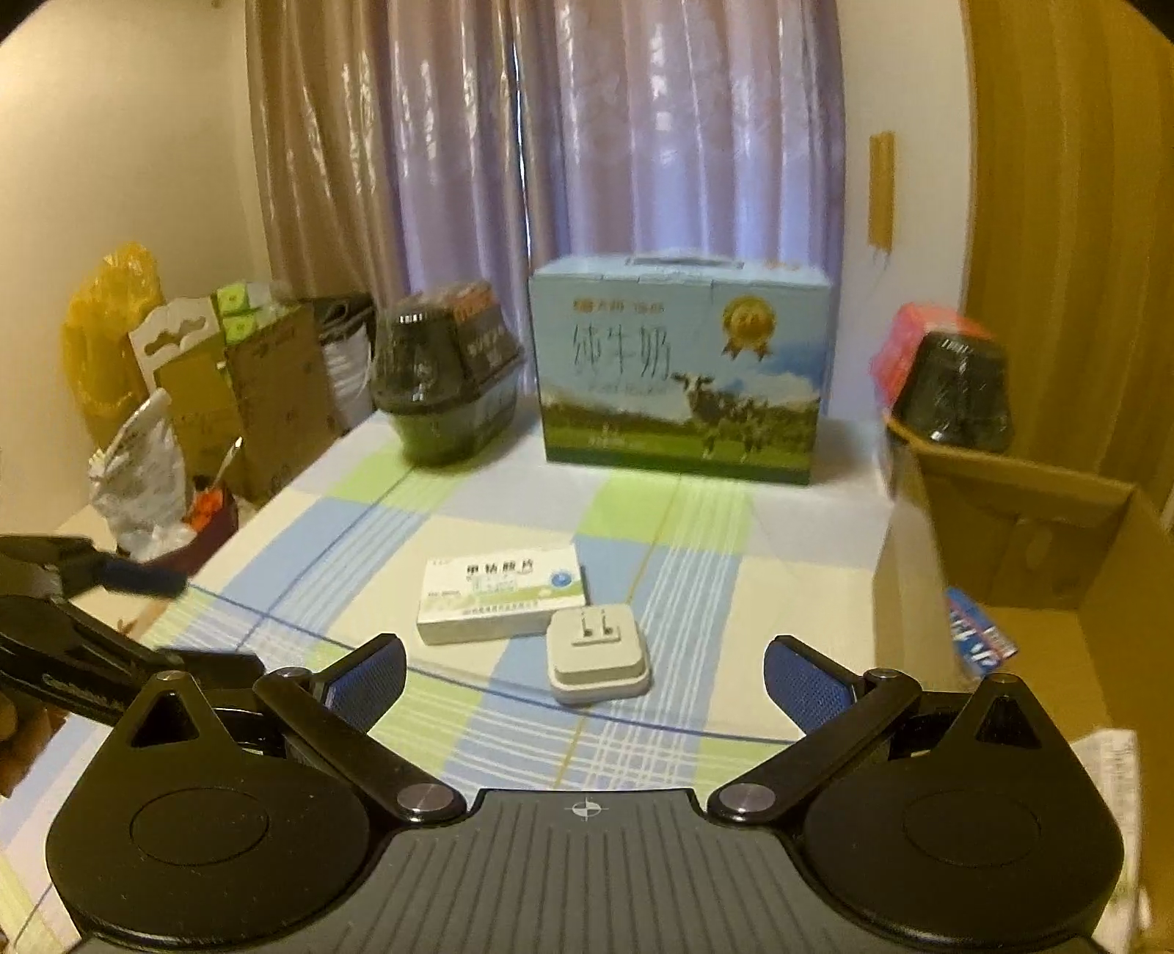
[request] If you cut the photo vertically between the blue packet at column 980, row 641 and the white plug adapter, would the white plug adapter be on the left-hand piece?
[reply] Yes
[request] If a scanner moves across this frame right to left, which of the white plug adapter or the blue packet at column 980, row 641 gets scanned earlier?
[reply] The blue packet
